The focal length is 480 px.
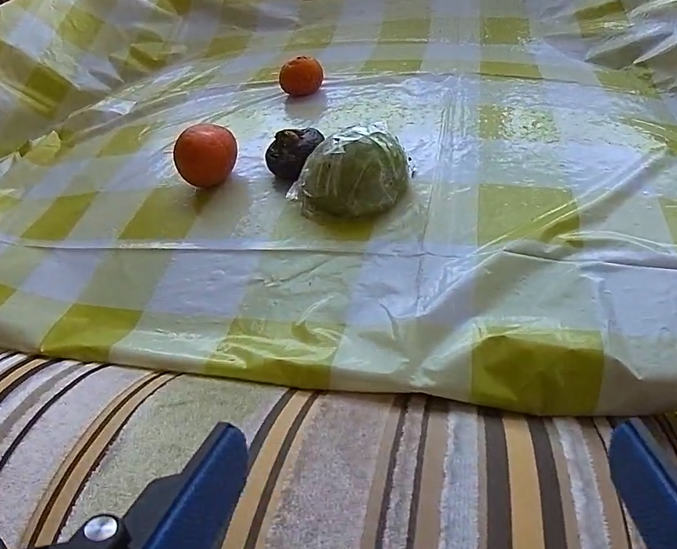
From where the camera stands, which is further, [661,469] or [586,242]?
[586,242]

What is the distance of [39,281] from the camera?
0.277 meters

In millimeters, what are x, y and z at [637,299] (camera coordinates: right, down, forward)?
(138, 10, 193)

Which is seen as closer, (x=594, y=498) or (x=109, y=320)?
(x=594, y=498)

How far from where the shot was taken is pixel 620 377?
17.1 cm

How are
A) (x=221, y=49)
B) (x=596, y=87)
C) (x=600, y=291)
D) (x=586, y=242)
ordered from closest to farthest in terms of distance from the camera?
(x=600, y=291) → (x=586, y=242) → (x=596, y=87) → (x=221, y=49)

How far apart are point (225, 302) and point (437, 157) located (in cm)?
16.2

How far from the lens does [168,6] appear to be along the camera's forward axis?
1.944ft

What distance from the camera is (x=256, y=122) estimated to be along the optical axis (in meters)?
0.379

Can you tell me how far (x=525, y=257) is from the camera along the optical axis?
22.3 centimetres

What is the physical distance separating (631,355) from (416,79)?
1.016ft

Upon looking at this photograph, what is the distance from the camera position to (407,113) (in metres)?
0.349

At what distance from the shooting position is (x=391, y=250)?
24.3 centimetres

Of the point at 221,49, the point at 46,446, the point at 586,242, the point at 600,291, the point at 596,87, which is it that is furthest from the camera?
the point at 221,49

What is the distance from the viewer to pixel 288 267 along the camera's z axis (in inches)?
9.71

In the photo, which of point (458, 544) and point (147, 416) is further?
point (147, 416)

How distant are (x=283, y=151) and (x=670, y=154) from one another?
0.268 meters

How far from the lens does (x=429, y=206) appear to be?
264 mm

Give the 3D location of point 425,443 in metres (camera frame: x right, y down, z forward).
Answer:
(0.030, 0.061, 0.163)

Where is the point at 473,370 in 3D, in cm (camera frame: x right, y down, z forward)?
(5.4, 3.9, 18.5)

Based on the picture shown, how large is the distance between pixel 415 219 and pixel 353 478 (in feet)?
0.492

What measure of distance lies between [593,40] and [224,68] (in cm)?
40.4

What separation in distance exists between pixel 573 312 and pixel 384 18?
1.513ft
